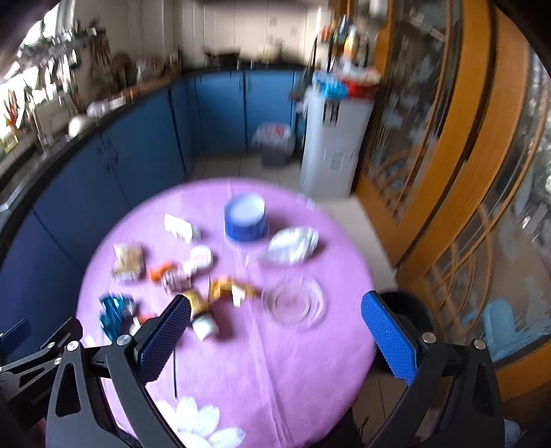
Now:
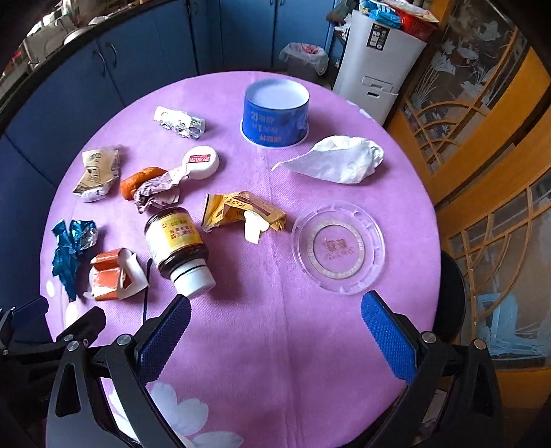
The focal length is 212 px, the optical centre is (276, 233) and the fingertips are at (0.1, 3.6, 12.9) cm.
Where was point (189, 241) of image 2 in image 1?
[203, 307]
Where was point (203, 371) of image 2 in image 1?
[214, 385]
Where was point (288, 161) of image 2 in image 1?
[256, 253]
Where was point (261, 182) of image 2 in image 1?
[240, 269]
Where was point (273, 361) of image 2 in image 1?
[258, 374]
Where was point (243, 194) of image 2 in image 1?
[230, 278]
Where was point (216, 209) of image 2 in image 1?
[216, 290]
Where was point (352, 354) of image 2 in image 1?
[311, 367]
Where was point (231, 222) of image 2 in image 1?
[225, 295]
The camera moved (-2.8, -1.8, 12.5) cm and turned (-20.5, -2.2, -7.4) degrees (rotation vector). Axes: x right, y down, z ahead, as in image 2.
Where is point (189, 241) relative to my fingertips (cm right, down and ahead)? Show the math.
Same point in image 1: (203, 307)
Lens distortion: too large to triangulate
Depth ≈ 14.2 cm
Right of the camera ≈ -6.2 cm
Down from the camera ≈ 0.6 cm
From the fingertips = (right, down, depth) - fingertips = (-6.2, 0.6, 14.2) - (0.1, 3.6, 12.9) = (-6.3, -3.0, 1.3) cm
If I closed now, would that point be between the fingertips? no
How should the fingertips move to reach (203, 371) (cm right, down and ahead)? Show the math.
Same point in image 1: (214, 385)
Lens distortion: too large to triangulate
Depth ≈ 14.1 cm
Right of the camera ≈ -6.1 cm
Down from the camera ≈ 11.5 cm
From the fingertips = (right, down, depth) - fingertips = (-6.1, 11.5, 14.1) - (0.1, 3.6, 12.9) = (-6.2, 7.9, 1.2) cm
If I closed now, would that point be between the fingertips? no
